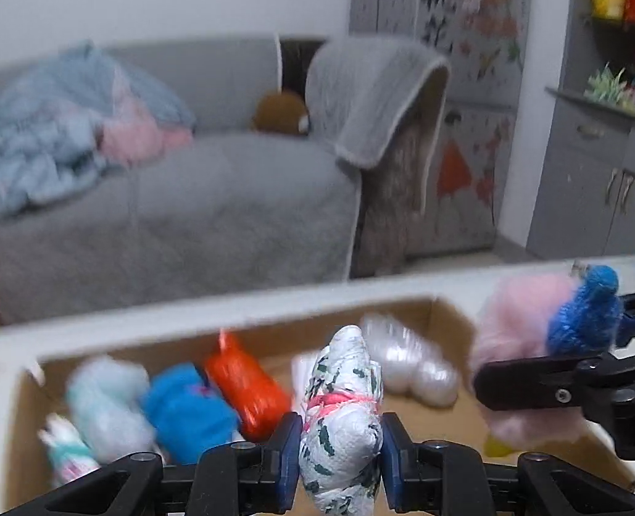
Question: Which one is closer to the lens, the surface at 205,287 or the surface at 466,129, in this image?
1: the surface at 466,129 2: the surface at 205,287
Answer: 2: the surface at 205,287

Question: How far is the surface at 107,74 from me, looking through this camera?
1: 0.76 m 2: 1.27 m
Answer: 2: 1.27 m

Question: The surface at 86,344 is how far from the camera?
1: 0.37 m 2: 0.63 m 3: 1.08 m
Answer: 1: 0.37 m

